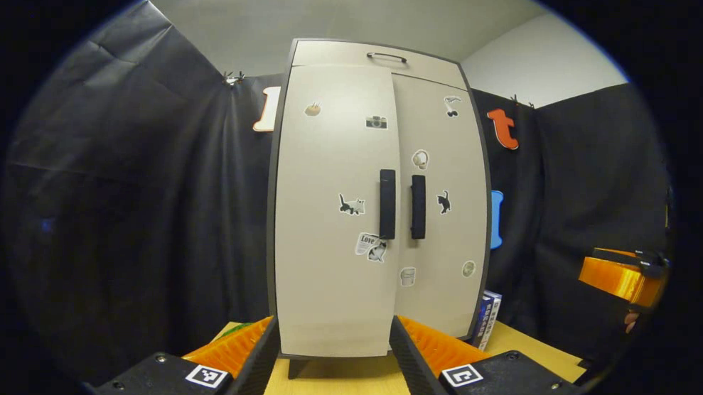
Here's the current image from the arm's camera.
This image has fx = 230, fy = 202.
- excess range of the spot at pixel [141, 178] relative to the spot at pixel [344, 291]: 2.3 in
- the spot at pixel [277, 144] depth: 15.8 in
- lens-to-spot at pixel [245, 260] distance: 32.5 in
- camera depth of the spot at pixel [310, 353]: 13.4 in
